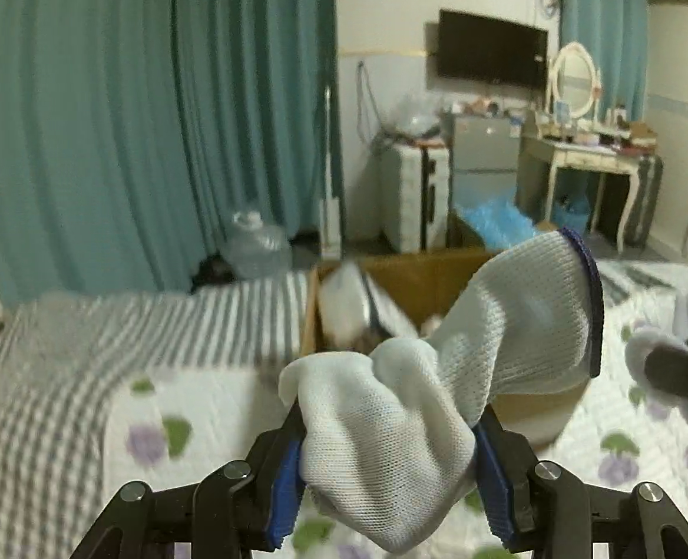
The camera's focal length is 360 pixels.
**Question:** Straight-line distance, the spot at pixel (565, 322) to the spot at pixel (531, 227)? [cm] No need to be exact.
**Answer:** 158 centimeters or so.

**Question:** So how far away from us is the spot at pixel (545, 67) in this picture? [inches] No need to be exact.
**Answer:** 66 inches, roughly.

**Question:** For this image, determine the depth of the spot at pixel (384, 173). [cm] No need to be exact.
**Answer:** Close to 189 centimeters.

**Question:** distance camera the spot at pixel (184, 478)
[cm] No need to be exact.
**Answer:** It's about 26 centimeters away.

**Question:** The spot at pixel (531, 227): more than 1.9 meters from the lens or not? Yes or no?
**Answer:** no

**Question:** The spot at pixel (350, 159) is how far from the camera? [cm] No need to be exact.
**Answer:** Estimated at 201 centimeters.

